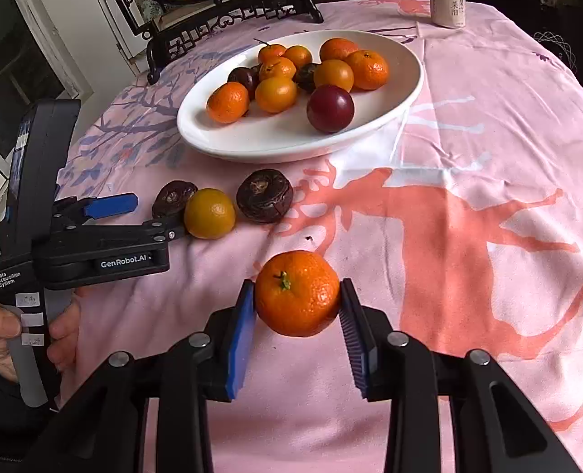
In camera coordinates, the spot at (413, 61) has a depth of 21.1cm.
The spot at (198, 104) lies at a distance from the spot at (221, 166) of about 10.5cm.
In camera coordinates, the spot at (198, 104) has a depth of 28.0cm.
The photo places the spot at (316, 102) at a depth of 19.8cm.
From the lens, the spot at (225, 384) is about 6.5cm away.
